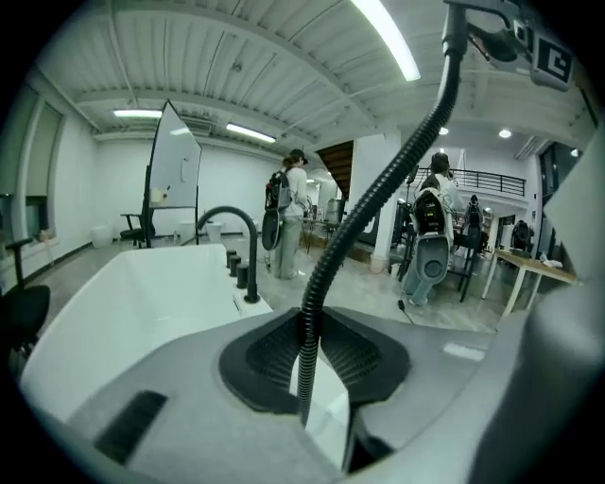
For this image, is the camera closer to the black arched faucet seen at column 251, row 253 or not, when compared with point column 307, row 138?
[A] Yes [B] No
A
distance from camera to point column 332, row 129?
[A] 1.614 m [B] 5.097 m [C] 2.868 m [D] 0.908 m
C
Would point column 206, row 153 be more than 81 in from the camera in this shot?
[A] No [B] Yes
B
